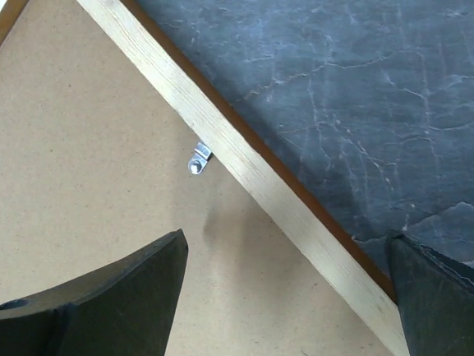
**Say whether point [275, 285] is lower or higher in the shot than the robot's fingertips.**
lower

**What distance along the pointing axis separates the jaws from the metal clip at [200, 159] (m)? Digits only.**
0.039

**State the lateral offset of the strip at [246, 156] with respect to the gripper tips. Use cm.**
1.7 to the left

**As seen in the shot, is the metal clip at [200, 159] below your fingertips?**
no

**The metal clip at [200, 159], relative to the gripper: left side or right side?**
left

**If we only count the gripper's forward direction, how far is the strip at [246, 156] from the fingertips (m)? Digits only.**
0.028

